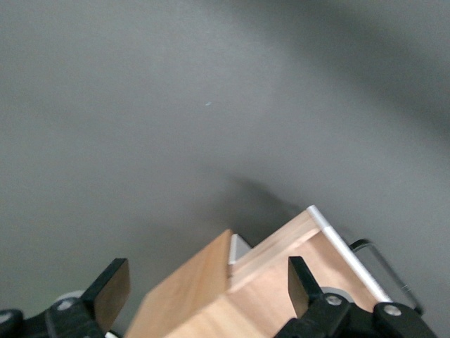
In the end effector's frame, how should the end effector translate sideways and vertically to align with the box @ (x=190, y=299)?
4.8 centimeters to the left, then 16.0 centimeters down
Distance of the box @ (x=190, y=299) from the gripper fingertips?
30.0 centimeters
